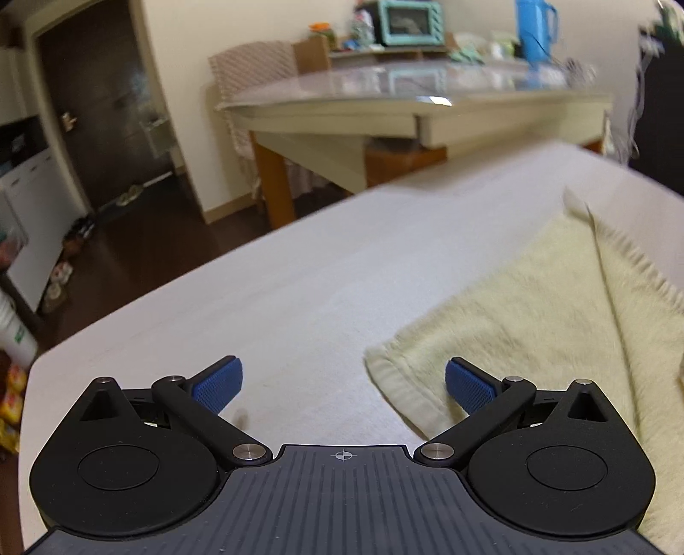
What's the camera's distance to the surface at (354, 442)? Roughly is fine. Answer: ~138 mm
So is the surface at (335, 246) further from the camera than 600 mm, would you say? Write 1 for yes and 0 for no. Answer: 0
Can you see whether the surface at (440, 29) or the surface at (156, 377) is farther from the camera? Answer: the surface at (440, 29)
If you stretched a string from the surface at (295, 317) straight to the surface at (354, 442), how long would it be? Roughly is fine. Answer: ~94 mm
